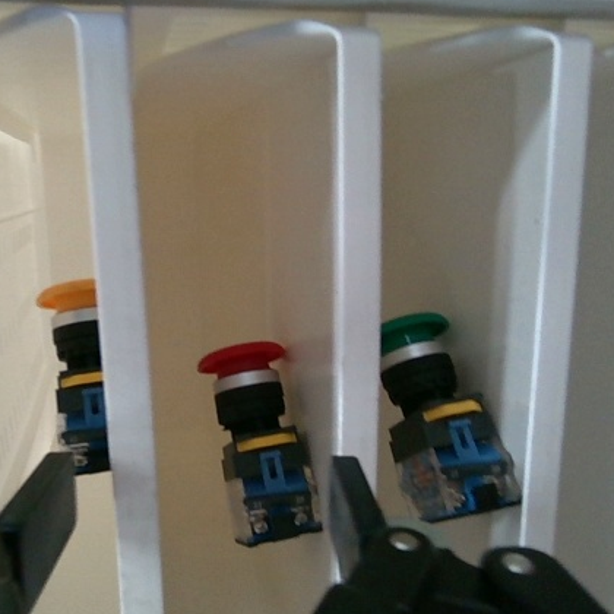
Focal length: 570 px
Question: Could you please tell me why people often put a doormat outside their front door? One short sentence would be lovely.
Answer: People use a doormat to wipe dirt off their shoes before going inside.

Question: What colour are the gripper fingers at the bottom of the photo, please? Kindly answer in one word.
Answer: Black

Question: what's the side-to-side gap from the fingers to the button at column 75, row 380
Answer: left 5.2 cm

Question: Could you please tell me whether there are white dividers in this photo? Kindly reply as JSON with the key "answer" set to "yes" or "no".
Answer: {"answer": "yes"}

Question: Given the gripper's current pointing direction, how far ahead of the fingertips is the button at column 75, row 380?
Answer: 5.6 cm

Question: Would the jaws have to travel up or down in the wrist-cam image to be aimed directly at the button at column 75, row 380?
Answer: up

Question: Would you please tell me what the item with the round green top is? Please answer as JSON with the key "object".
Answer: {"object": "push button switch"}

